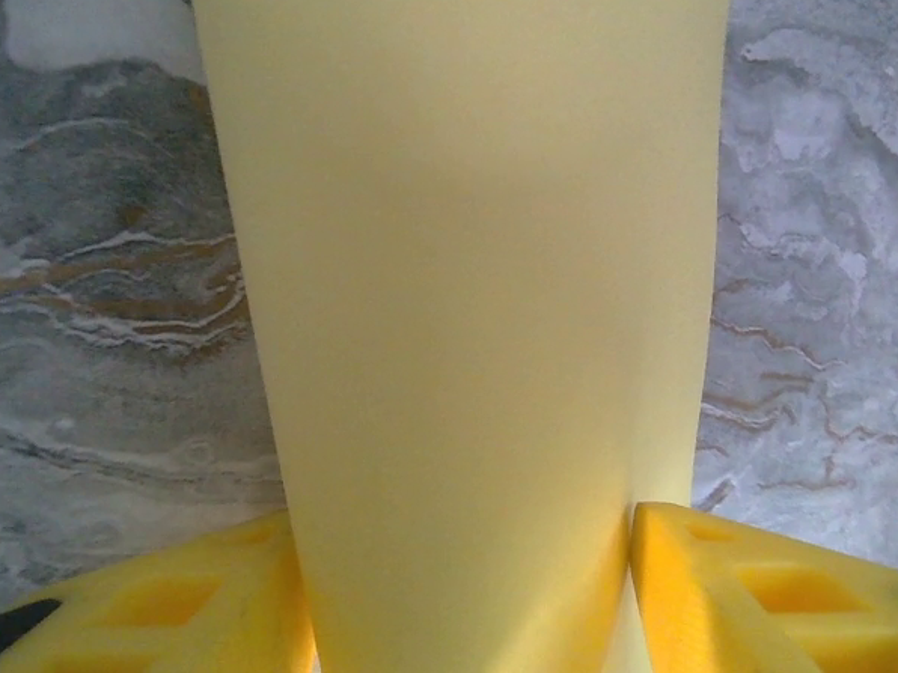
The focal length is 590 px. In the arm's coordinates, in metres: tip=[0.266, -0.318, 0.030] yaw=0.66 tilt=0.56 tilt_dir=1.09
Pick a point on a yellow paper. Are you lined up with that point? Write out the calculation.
Yellow paper: pixel (467, 140)
Going straight down, the gripper lands at: (475, 537)
Gap right in the picture ≈ 0.002 m
Gap up in the picture ≈ 0.061 m
Picture right, in the arm's axes = (cos(yaw), sin(yaw)) = (cos(0.66), sin(0.66)) = (0.790, 0.613)
Picture up, in the arm's axes = (-sin(yaw), cos(yaw)) = (-0.613, 0.790)
Move = gap right × picture right + gap up × picture up = 0.002 × (0.790, 0.613) + 0.061 × (-0.613, 0.790) = (-0.036, 0.049) m
Goal = tip + move = (0.266, -0.318) + (-0.036, 0.049) = (0.230, -0.269) m
Length of the move = √((-0.036)² + 0.049²) = 0.061 m
Lined up (within 0.02 m)? 0.061 ≥ 0.02, so no
